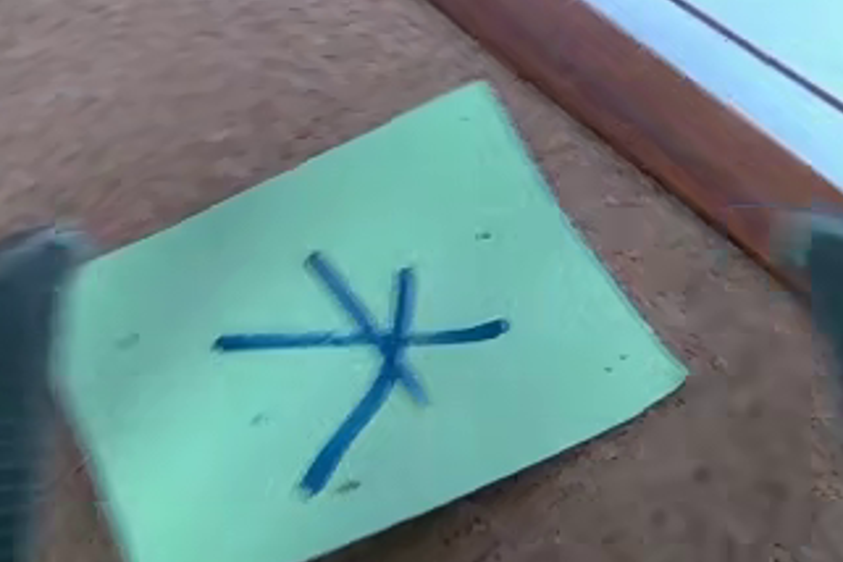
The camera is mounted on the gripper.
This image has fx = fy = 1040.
[request] Determine the physical width of the green note at (387,326). Tell me briefly.
[reply] 7.0 centimeters, roughly.
[request] Tell me the distance between the camera and the green note at (387,326). Tell me briefly.
[reply] Roughly 13.4 centimeters.
